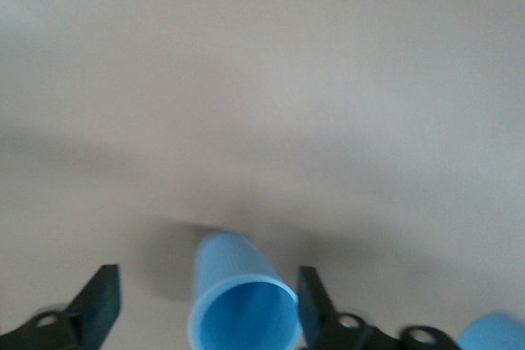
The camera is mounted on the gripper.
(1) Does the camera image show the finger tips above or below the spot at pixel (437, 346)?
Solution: above
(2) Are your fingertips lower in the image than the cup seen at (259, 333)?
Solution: no
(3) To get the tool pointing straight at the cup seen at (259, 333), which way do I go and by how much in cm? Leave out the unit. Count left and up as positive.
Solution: (-3.2, -8.1)
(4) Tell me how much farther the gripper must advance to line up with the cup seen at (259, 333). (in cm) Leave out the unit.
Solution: 9.9
